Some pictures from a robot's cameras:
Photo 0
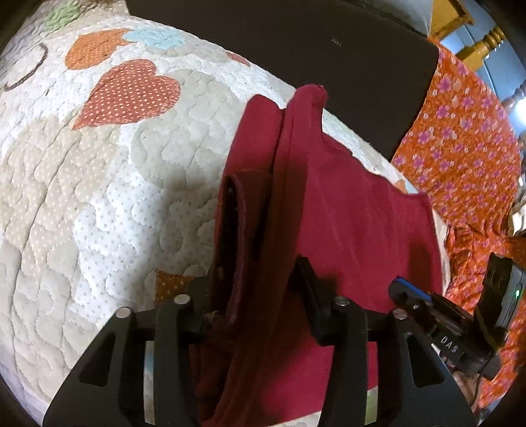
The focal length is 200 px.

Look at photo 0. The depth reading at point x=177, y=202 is 12.2 centimetres.
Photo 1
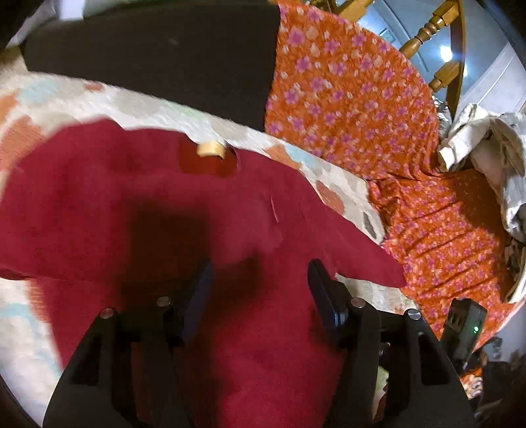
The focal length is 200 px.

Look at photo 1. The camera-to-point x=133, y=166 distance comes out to 17.6 centimetres.
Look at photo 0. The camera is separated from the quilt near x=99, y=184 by 9.6 centimetres.
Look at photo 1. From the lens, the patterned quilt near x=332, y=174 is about 48.8 centimetres away.
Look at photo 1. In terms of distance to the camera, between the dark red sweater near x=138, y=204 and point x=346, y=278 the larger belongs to point x=346, y=278.
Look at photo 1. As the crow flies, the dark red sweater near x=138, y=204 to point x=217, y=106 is 26.5 centimetres.
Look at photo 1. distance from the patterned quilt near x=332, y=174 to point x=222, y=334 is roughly 45.0 centimetres
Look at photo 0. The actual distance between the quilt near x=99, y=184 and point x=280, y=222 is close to 11.2 centimetres.
